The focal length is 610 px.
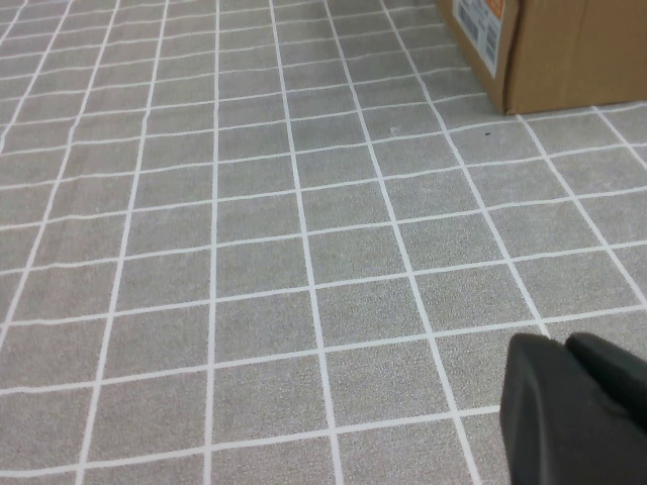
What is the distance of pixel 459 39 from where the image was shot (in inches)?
18.21

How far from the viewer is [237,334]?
0.281 m

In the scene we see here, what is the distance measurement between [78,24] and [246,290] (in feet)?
1.291

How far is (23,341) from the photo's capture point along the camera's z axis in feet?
0.949

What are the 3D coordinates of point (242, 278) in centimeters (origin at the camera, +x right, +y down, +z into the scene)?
(-3.9, 1.1, 30.8)

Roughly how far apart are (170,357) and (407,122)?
21.9 centimetres

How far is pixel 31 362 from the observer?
280 mm

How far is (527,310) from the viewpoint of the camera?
10.91 inches

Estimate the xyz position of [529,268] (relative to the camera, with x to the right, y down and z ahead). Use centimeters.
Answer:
(10.0, 0.6, 29.6)

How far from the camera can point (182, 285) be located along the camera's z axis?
1.009 ft

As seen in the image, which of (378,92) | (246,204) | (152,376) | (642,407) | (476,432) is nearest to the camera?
(642,407)

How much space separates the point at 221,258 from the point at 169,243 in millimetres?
34

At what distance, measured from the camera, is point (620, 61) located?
37.0cm

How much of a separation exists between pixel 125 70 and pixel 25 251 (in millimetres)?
209

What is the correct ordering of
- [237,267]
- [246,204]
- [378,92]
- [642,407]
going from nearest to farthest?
[642,407]
[237,267]
[246,204]
[378,92]

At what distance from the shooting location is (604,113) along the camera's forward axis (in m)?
0.386

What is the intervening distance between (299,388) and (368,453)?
4.0cm

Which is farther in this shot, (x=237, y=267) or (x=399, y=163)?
(x=399, y=163)

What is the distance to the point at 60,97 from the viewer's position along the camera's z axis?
463 millimetres

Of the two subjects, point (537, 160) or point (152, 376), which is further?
point (537, 160)

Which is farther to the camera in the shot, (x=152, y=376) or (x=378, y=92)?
(x=378, y=92)

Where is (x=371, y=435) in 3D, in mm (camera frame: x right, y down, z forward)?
(20, 70, 238)

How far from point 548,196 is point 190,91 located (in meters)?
0.265
